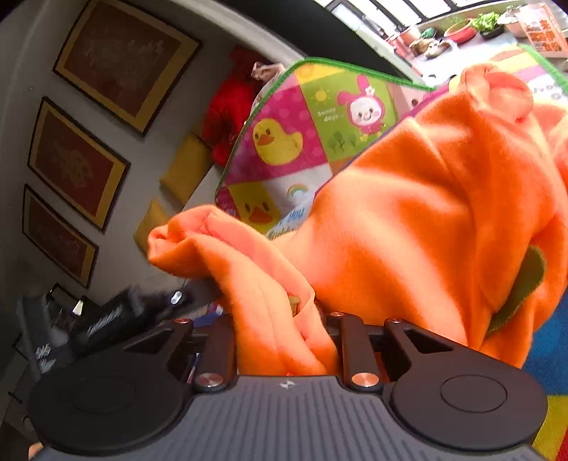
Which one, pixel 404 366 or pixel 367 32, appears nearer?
pixel 404 366

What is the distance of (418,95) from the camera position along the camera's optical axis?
0.46 m

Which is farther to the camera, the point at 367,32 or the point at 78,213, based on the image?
the point at 78,213

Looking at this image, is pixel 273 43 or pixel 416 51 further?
pixel 416 51

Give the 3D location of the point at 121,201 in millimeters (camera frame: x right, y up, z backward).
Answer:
(-1190, 284, -1626)

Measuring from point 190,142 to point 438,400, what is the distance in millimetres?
1545

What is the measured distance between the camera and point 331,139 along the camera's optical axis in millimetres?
551

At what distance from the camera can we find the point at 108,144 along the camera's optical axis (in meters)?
1.39

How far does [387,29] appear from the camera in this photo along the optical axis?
2.48m

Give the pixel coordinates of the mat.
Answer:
(284, 141)

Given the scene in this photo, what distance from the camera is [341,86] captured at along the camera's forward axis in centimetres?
49.4

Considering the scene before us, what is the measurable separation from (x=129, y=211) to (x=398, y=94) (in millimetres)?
1833

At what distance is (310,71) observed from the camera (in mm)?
487

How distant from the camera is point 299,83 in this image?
0.50 metres

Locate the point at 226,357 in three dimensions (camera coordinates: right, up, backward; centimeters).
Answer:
(-1.7, -3.3, -6.8)

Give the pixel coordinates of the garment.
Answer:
[408,220]

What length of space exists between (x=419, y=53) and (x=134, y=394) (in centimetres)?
317.3

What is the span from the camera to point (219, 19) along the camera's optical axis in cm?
70.2

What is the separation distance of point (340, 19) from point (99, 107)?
1.52 m
